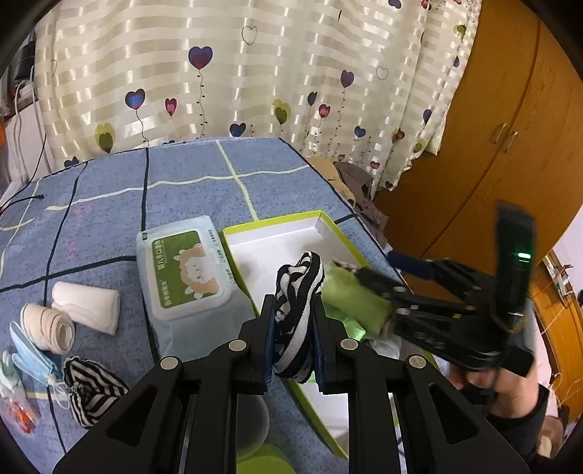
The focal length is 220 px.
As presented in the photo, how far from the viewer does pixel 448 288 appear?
17.9cm

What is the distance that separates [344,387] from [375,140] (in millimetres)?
905

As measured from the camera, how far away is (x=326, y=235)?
33.1 centimetres

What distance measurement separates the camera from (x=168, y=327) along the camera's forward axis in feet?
0.451

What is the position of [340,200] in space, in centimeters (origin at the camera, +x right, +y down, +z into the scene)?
(9.3, -8.0, 39.5)

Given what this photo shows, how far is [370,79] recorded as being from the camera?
0.577 metres

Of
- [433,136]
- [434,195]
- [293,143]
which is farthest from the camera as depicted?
[434,195]

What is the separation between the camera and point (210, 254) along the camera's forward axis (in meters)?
0.191

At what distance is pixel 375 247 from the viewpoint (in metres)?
0.338

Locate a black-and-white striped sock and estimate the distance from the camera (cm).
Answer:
[298, 310], 9.6 cm

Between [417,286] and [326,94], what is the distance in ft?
3.089

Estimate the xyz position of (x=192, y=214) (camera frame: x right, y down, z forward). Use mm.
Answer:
(-141, -43, 302)

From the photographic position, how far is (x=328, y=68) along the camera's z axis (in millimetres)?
501

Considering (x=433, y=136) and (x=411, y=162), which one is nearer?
(x=433, y=136)

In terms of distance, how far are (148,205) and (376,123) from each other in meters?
0.799

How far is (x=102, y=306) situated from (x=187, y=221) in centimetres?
13.5

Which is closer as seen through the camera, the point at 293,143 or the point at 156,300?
the point at 156,300

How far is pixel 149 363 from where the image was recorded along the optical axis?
16.5 centimetres
